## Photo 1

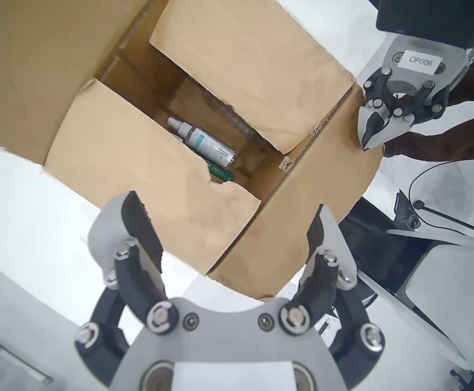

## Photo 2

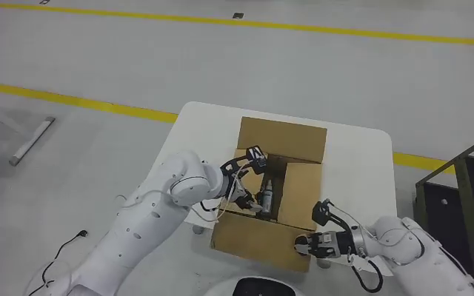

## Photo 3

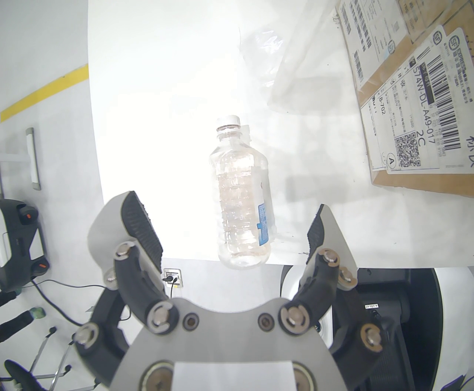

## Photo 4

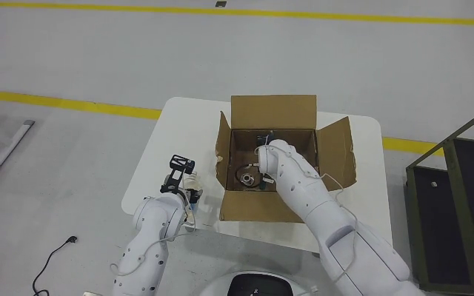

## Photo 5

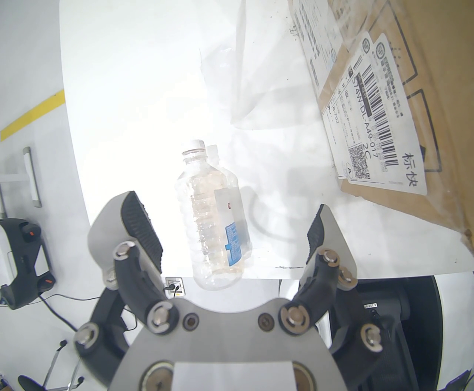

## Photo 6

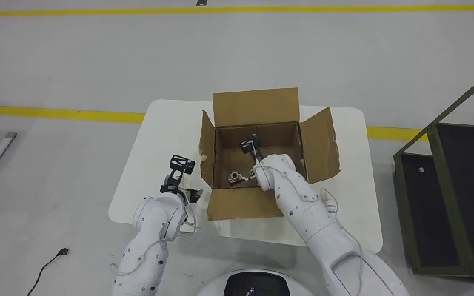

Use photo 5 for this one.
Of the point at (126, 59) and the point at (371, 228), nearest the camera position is the point at (371, 228).
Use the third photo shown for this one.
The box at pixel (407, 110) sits 127 mm from the camera.
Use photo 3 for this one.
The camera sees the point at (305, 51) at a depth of 214 mm.
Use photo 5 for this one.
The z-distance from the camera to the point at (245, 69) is 235 mm.
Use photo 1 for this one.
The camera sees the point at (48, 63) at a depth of 156 mm.
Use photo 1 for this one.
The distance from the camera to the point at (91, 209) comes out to 353 mm.
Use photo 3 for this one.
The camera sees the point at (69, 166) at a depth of 1175 mm.
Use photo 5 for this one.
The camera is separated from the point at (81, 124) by 317 mm.
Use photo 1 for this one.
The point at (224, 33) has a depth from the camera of 194 mm.
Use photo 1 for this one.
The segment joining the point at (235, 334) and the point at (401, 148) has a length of 1200 mm.
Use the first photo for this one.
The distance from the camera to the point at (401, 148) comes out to 836 mm.
